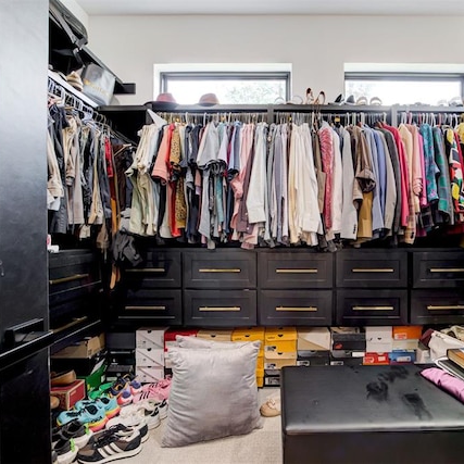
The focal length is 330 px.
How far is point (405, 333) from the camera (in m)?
2.232
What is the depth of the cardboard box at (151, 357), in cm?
218.2
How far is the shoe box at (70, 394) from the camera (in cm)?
183.2
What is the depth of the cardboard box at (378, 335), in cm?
219.3
